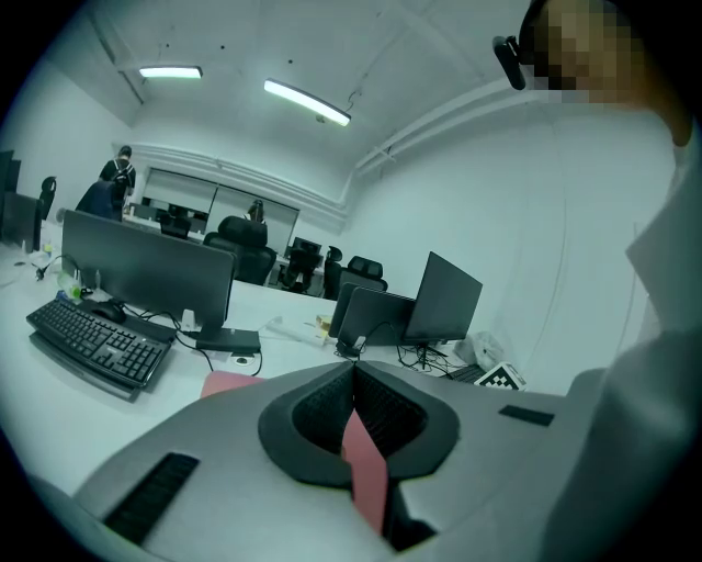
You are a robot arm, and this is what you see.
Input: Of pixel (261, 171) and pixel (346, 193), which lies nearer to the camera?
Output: Pixel (261, 171)
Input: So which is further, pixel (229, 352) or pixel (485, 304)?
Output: Pixel (485, 304)
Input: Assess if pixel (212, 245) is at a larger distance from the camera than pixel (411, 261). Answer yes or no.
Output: No
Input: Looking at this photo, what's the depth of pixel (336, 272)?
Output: 1.92 metres
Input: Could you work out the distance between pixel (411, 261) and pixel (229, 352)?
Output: 1.75 metres
